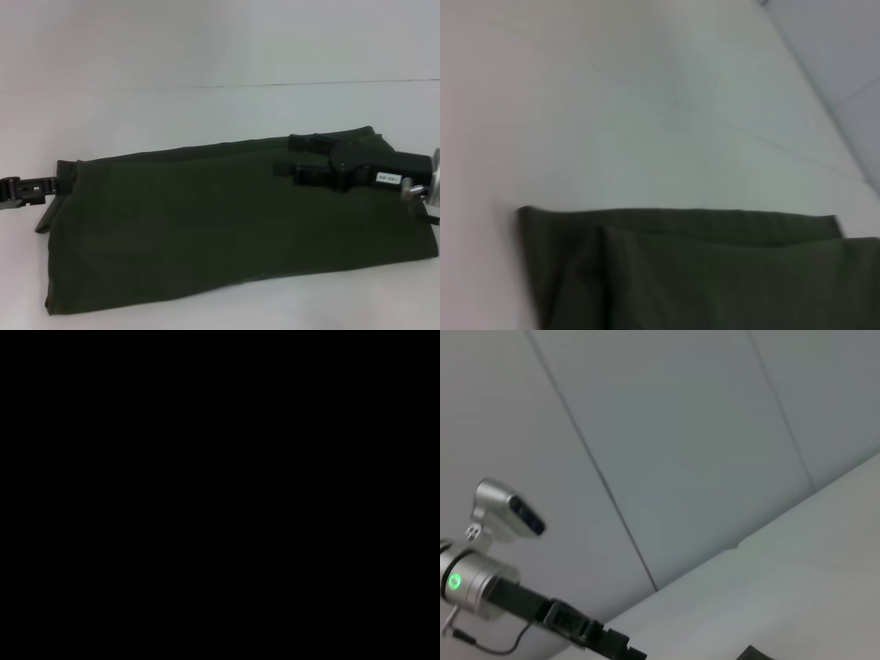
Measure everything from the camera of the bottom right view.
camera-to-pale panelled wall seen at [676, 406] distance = 0.91 m
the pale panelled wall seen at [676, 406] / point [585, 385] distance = 0.17 m
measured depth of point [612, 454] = 0.87 m
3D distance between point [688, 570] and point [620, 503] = 0.18 m
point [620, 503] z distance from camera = 0.88 m
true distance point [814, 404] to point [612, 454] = 0.43 m
